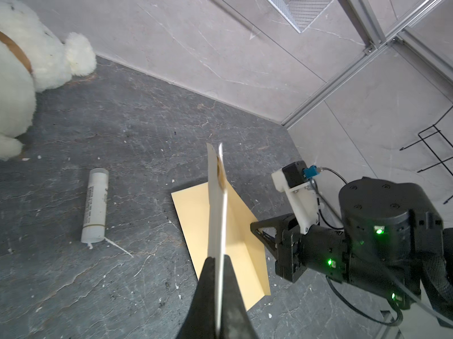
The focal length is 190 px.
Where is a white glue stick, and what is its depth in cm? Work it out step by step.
Pixel: (98, 185)
Opposite edges: (92, 242), (101, 168)
Apparent span = √((101 − 92)² + (242 − 168)²) = 75 px
Physical span ≈ 9.9 cm
Distance from the camera = focal length × physical span ÷ apparent span = 190 × 9.9 ÷ 75 = 25.1 cm
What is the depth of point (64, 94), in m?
0.341
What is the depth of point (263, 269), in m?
0.370
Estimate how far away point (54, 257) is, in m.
0.229
